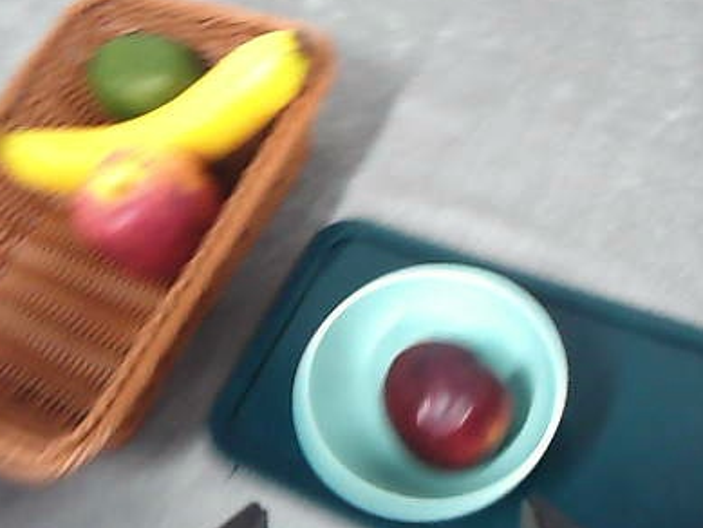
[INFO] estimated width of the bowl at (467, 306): 5 inches
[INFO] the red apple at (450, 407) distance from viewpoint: 14 inches
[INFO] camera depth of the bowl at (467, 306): 16 inches
